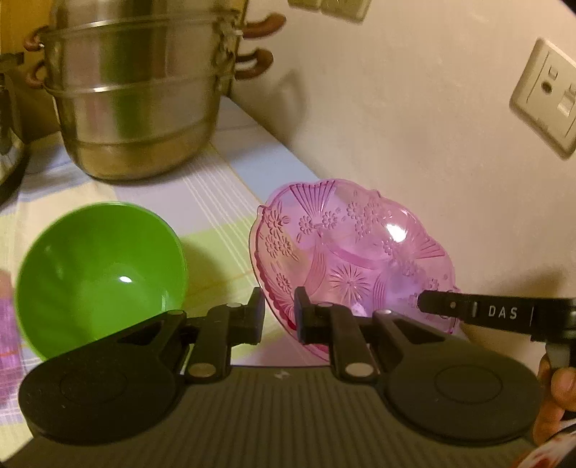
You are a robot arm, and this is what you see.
For this image, determine the depth of the pink bowl at column 354, row 256. (in centimetres) 24.5
From this vantage point, how far off is the surface at column 194, row 277 (centimetres)? 25.0
Depth reading at the surface at column 421, row 171 (centimetres)? 30.2
Need the farther of the green bowl at column 100, row 277 and the tablecloth at column 212, row 202 from the camera. tablecloth
Has the surface at column 84, row 153 got more than 10cm of space between it and the camera? (yes/no) Yes.
Check which of the surface at column 481, row 122 and the surface at column 70, row 252 is farther from the camera. surface at column 481, row 122
I want to know how far the pink bowl at column 354, row 256 is from the steamer pot at column 137, row 90. (in centimetres) 27.7
